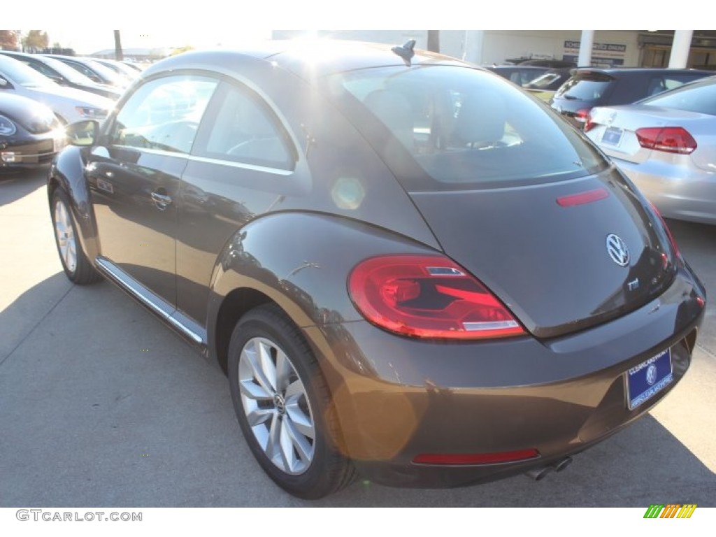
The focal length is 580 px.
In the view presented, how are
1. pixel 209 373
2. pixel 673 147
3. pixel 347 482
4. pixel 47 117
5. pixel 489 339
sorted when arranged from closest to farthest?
pixel 489 339 < pixel 347 482 < pixel 209 373 < pixel 673 147 < pixel 47 117

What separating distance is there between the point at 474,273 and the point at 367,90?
954 millimetres

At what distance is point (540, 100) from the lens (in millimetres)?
3027

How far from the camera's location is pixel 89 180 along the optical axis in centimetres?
354

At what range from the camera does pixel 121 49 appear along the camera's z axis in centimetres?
3044

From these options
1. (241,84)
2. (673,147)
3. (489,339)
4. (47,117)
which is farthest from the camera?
(47,117)

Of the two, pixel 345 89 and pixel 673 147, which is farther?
pixel 673 147

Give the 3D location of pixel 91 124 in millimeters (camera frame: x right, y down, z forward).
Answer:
(-1719, -933, 3773)

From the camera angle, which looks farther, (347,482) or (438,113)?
(438,113)

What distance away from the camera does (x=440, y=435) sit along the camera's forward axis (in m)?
1.70

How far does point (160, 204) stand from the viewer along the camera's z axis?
275cm

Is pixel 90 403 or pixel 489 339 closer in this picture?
pixel 489 339

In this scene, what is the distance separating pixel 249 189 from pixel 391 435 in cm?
108

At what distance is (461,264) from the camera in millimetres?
1739

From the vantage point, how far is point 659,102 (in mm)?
5332

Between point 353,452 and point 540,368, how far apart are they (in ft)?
2.10

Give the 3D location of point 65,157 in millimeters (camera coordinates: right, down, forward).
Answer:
(-1977, -749, 3945)

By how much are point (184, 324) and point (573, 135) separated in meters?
2.01

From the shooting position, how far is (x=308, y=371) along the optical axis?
191 cm

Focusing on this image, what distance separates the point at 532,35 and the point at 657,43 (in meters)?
6.76

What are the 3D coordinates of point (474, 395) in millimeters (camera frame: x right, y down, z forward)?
(328, 358, 1646)

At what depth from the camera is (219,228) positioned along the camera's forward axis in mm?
2369

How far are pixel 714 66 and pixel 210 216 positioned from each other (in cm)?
3399
